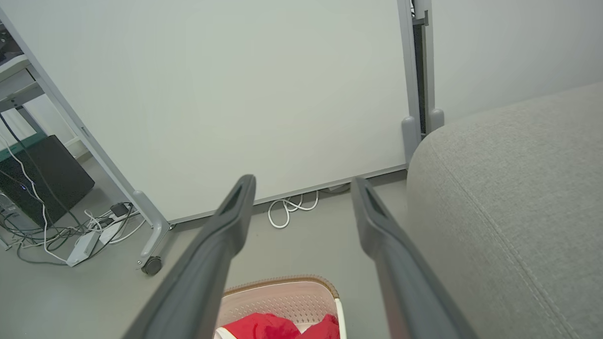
How far into the scene is the seat at pixel column 526, row 192, counting from the camera in cm? -> Around 24.3 cm
Which is farther from the spot the photo was taken from, the spot at pixel column 513, row 196 or the clothing at pixel column 282, row 333? -> The clothing at pixel column 282, row 333
Need to know if the spot at pixel column 314, row 324 is further from the camera than the spot at pixel column 412, row 142. Reply YES or NO. -> NO
Estimate, in the real 3D scene, the distance from the spot at pixel column 201, row 47 to the basket at pixel column 288, row 296. I need it in cm. -> Around 62.7 cm
Of the spot at pixel column 343, row 65 and the basket at pixel column 288, row 296, which sits deeper in the scene? -> The spot at pixel column 343, row 65
